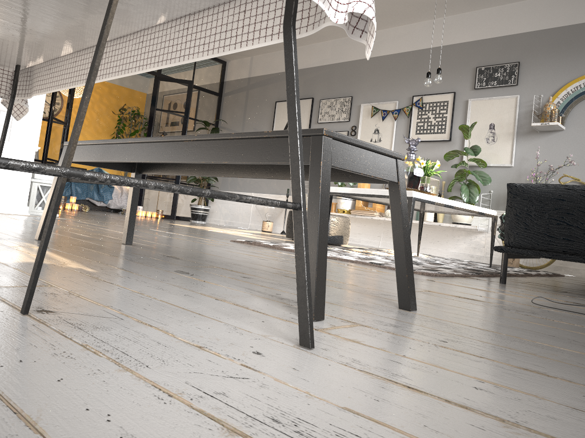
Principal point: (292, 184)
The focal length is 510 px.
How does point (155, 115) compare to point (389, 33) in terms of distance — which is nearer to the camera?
point (389, 33)

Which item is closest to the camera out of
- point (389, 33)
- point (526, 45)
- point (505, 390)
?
point (505, 390)

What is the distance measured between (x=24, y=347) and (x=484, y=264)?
15.0 feet

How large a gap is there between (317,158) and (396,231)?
403 millimetres

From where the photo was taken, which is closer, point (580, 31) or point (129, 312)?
point (129, 312)

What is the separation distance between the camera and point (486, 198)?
5.73 meters

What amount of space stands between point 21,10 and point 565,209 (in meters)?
2.60

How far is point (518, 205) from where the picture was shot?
2823mm

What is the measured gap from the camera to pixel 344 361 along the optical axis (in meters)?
0.84

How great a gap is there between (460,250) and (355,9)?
5.38 meters

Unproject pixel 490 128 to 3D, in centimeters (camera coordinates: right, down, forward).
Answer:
(226, -64, 578)

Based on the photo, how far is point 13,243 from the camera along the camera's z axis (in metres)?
2.04

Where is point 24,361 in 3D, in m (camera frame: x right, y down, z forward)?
(-0.35, 0.23, 0.65)

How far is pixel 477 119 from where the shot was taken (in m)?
5.90

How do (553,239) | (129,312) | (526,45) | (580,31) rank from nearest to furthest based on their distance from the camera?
(129,312) → (553,239) → (580,31) → (526,45)

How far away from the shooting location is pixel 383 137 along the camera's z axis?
266 inches

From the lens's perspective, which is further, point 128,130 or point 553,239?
point 128,130

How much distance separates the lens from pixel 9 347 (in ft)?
2.30

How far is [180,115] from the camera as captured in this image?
8.29m

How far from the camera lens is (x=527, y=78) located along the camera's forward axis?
18.4 ft

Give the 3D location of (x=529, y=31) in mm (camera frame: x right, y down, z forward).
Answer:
(2647, -1711, 5649)

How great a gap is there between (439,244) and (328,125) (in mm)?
2475

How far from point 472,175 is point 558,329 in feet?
15.3
